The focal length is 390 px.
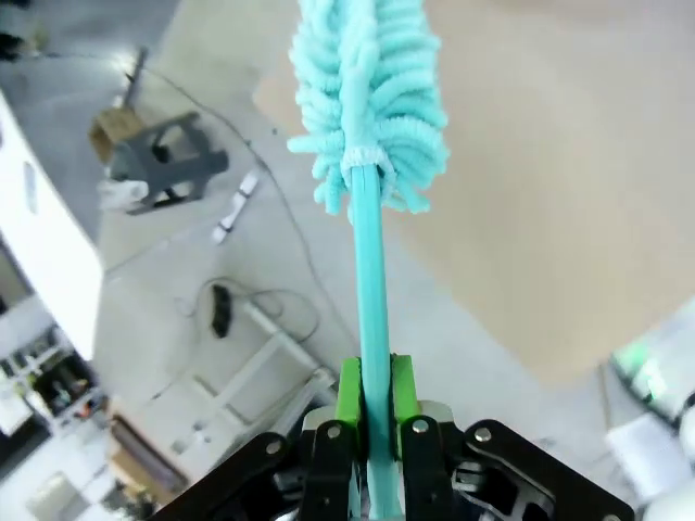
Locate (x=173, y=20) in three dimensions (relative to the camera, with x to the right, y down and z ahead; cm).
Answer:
(-85.8, -118.0, 148.3)

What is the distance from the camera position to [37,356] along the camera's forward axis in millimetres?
3433

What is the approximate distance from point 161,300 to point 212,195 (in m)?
0.938

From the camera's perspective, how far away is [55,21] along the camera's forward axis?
179.4cm

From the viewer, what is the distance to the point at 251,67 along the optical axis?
56.56 inches

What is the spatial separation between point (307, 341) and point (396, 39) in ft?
6.076

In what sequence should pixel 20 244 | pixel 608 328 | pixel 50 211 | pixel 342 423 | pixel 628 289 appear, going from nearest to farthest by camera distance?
1. pixel 342 423
2. pixel 628 289
3. pixel 608 328
4. pixel 50 211
5. pixel 20 244

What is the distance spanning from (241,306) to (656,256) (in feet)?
6.222

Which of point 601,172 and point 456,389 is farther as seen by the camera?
point 456,389

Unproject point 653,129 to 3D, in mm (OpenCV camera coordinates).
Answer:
(328, -151, 323)

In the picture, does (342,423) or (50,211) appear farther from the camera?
(50,211)

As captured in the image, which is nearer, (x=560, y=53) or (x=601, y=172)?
(x=560, y=53)

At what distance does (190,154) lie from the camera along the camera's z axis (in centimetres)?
160.0

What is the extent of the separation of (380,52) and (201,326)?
233.1 centimetres

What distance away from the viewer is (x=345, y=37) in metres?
0.125

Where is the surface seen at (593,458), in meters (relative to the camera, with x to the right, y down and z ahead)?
(1.194, 0.950, 1.539)

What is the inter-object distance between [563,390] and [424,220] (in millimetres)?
1400

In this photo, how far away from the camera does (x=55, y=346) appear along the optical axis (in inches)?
143.08

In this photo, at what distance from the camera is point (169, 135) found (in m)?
1.644

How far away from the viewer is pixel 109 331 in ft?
9.475

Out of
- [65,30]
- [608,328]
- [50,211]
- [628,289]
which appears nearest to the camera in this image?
[628,289]

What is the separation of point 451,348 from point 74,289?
1428mm

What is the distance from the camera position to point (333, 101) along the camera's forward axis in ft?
0.427
